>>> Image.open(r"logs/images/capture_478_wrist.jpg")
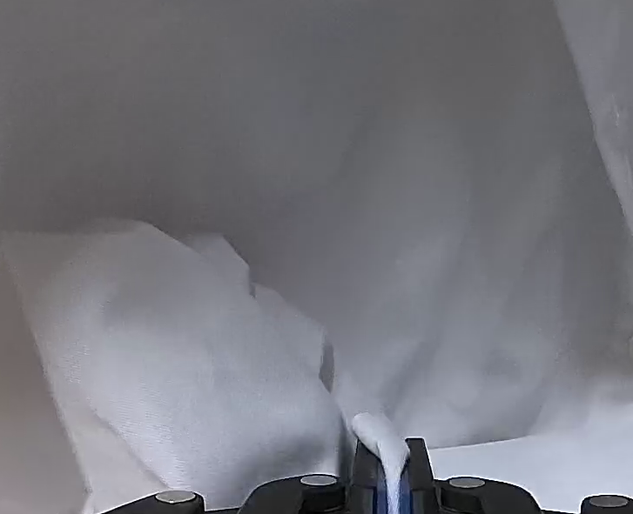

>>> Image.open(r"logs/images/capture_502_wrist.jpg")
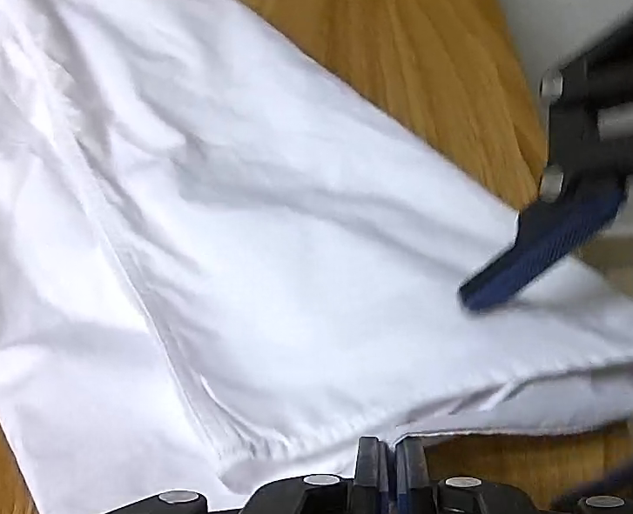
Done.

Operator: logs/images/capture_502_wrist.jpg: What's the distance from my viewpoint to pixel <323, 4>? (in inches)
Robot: 16.0 in from the camera.
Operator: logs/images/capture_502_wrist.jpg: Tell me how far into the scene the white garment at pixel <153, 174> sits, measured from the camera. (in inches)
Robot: I'd say 11.8 in.
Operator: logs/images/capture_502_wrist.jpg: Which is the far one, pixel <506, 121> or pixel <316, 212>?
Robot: Pixel <506, 121>, it's more distant.
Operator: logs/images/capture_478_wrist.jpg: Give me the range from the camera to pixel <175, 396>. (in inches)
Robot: Its depth is about 4.3 in.
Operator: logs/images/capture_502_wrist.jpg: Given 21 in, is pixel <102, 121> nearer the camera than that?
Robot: yes
